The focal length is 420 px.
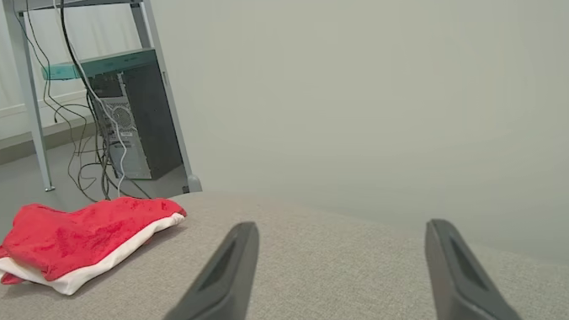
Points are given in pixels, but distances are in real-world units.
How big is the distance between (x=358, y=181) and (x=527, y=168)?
308 millimetres

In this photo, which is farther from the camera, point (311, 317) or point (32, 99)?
point (32, 99)

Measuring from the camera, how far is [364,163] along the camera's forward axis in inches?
30.88

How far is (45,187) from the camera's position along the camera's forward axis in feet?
6.274

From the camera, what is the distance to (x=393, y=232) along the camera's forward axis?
46.7 centimetres

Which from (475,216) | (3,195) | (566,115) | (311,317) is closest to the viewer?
(311,317)

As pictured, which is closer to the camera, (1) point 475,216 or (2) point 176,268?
(2) point 176,268

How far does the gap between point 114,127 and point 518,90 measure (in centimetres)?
137.0

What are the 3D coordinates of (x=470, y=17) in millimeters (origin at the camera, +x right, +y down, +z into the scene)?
(272, -209, 593)

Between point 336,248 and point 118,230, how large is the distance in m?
0.248

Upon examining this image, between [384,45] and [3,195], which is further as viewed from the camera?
[3,195]

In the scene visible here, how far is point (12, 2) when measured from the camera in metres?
1.318

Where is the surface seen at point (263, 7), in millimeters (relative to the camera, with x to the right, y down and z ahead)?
(-38, -287, 823)

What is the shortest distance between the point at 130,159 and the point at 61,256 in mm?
1281

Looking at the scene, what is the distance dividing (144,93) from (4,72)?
1.015 m

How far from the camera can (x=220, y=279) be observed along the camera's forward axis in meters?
0.087

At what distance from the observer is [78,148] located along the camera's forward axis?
2171 millimetres

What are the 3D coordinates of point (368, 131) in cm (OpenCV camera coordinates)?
(15.4, -5.2, 75.8)

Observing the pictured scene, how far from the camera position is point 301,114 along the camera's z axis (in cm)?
84.4

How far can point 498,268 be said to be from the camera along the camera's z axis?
365mm

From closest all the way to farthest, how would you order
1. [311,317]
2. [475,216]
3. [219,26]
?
[311,317] → [475,216] → [219,26]

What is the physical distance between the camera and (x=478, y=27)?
0.591 metres

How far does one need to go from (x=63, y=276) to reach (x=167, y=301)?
112 mm
